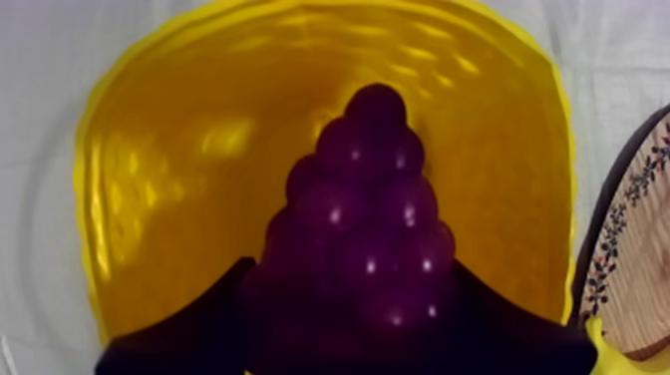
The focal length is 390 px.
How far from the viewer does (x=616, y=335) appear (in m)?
0.23

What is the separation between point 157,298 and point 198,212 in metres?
0.06

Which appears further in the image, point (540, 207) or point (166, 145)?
point (166, 145)

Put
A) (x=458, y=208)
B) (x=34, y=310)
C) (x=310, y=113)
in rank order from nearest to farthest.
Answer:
(x=458, y=208), (x=310, y=113), (x=34, y=310)

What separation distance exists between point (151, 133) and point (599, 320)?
0.30m

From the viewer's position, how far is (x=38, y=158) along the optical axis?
25.3 centimetres

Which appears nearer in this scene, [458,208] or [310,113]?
[458,208]

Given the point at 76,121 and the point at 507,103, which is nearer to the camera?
the point at 507,103

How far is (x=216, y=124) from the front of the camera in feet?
0.72

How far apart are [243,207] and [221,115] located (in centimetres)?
6.0

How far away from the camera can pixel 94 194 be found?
13.6 centimetres

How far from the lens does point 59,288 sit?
260 millimetres

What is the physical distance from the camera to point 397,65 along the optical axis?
0.628 feet

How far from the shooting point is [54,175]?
25.3 cm

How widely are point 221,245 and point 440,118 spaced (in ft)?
0.51

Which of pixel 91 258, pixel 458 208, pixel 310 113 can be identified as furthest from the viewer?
pixel 310 113

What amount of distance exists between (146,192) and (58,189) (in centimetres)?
15.1

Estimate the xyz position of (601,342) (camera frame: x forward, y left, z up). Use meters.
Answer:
(0.206, -0.187, -0.106)

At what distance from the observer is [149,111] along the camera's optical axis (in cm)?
16.2

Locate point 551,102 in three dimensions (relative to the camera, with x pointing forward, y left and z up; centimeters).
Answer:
(12.3, -8.0, 3.2)

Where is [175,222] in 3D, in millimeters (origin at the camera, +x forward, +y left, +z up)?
(201, 88, -18)

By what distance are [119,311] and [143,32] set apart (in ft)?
0.66

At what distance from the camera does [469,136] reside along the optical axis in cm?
19.0
